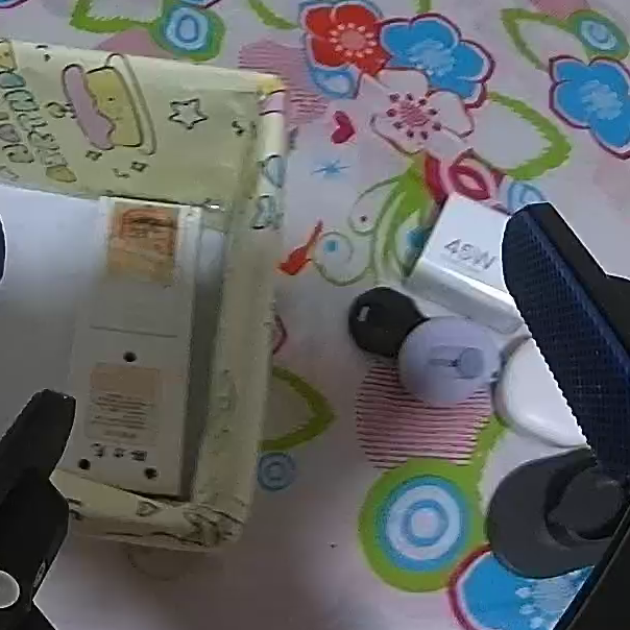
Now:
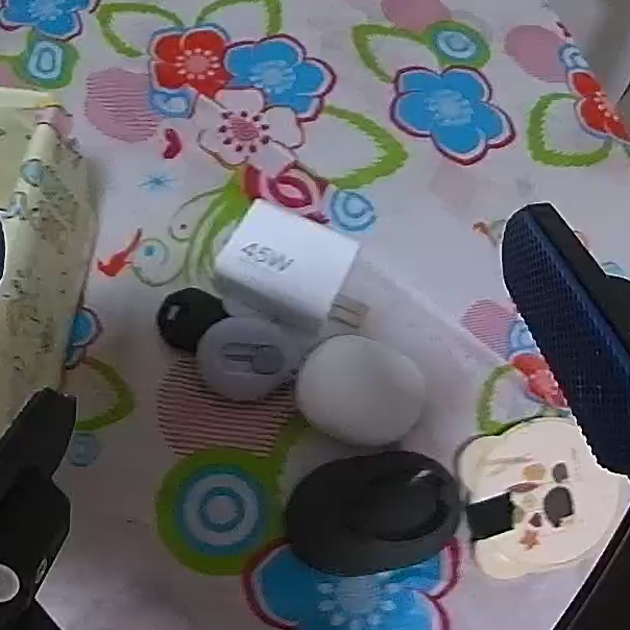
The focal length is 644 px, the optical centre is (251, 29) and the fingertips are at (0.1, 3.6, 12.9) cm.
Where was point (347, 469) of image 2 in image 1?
[539, 470]
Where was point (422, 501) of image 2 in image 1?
[613, 497]
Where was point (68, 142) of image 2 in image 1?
[290, 132]
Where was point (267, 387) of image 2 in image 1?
[468, 391]
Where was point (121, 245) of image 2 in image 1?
[300, 239]
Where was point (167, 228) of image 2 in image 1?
[347, 221]
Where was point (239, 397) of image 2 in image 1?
[440, 404]
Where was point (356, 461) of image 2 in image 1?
[547, 461]
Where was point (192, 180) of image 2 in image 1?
[367, 168]
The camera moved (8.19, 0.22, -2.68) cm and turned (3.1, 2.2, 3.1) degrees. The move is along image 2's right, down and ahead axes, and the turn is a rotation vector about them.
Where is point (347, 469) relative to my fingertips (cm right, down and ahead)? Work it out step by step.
In image 1: (539, 470)
Lens distortion: too large to triangulate
Estimated depth ≈ 21.1 cm
Right of the camera ≈ 3.8 cm
Down from the camera ≈ 17.6 cm
From the fingertips = (right, down, depth) − fingertips = (3.8, 17.6, 21.1) − (0.1, 3.6, 12.9) = (3.7, 14.0, 8.2) cm
Would the fingertips close on that exact spot? no
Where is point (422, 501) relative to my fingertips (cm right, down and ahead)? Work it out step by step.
In image 1: (613, 497)
Lens distortion: too large to triangulate
Estimated depth ≈ 19.6 cm
Right of the camera ≈ 6.7 cm
Down from the camera ≈ 18.5 cm
From the fingertips = (right, down, depth) − fingertips = (6.7, 18.5, 19.6) − (0.1, 3.6, 12.9) = (6.6, 14.9, 6.7) cm
Would the fingertips close on that exact spot? no
